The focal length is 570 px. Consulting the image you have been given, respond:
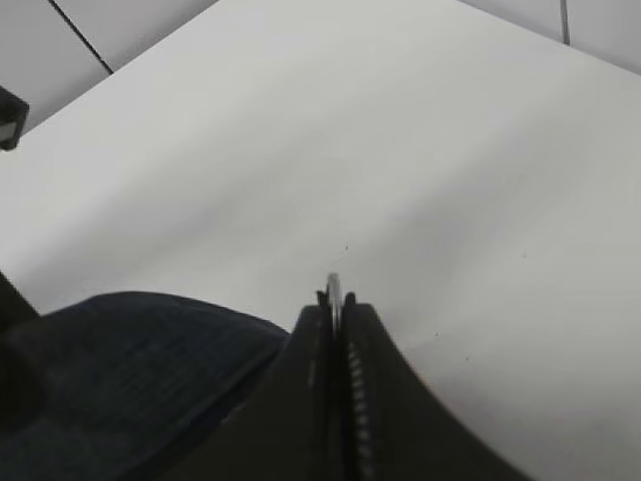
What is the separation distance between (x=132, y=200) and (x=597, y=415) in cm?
40.2

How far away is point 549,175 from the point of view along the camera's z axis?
348 mm

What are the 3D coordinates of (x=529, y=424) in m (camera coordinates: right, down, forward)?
(0.098, 0.086, 0.271)

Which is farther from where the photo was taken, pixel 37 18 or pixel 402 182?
pixel 37 18

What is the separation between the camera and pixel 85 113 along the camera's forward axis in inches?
25.55

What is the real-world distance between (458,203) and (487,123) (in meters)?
0.072

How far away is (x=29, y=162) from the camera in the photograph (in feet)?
2.068

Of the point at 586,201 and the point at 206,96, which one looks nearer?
the point at 586,201

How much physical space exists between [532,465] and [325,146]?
0.901 feet

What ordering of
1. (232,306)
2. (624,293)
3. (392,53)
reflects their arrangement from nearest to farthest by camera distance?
(624,293) → (232,306) → (392,53)

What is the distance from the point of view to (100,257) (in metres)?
0.482

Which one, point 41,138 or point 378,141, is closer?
point 378,141

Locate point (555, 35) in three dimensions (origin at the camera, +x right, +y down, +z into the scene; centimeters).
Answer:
(17.4, -15.2, 41.5)

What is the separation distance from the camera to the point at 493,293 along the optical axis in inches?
12.52

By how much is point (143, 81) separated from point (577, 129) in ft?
1.550

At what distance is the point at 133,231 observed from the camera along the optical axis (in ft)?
1.589

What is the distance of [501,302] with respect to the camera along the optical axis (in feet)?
1.025

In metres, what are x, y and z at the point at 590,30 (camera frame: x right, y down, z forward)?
(0.184, -0.143, 0.382)

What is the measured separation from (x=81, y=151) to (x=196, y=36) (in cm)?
18.5

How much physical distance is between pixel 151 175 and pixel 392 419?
483 mm

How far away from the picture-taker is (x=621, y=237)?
1.002 ft

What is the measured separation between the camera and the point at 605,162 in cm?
33.7

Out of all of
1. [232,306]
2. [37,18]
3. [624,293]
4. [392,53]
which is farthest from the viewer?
[37,18]
